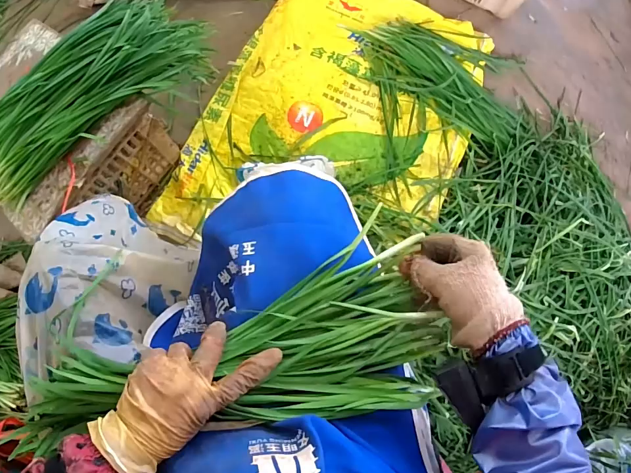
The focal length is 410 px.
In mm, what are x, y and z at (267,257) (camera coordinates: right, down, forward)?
(-46, 20, 382)

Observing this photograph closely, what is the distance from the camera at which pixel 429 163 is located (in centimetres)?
83.2

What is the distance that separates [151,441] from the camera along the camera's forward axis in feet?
0.888

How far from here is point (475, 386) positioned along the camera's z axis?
0.324m

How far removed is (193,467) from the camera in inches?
10.83

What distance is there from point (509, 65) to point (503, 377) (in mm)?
944

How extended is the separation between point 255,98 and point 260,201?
54.0 centimetres

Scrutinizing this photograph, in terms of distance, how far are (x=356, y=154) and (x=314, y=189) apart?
1.562 ft

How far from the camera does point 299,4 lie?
0.923m

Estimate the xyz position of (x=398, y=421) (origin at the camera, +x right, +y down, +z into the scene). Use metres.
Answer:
(0.088, 0.185, 0.374)

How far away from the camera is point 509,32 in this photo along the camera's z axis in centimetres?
100.3

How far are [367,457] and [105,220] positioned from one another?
1.531ft

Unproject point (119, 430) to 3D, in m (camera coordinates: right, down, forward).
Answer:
(-0.156, 0.150, 0.266)

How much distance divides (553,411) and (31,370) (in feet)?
1.627

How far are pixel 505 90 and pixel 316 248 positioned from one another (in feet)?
2.704

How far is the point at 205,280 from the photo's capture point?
506mm

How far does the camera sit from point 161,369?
0.291 m

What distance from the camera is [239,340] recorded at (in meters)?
0.342
